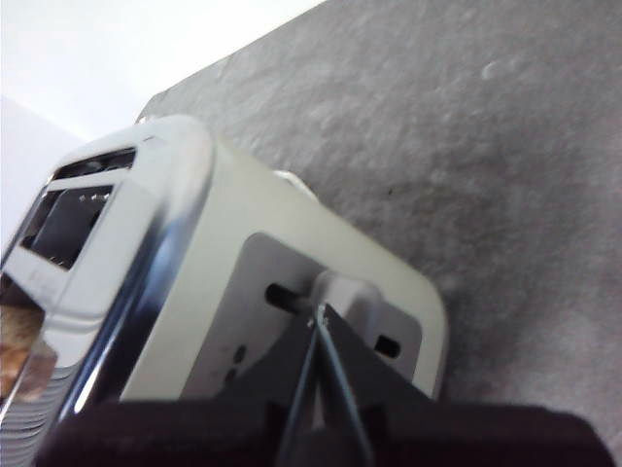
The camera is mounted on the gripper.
camera to the button at [340, 293] distance pls
[inches] Return JSON. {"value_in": 6.0}
Estimate how far the button at [340, 293] lies from the surface at [128, 198] in the physical scene. [inches] Return JSON. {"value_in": 3.2}
i need the depth for the surface at [253, 43]
[inches] Return JSON. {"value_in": 27.4}
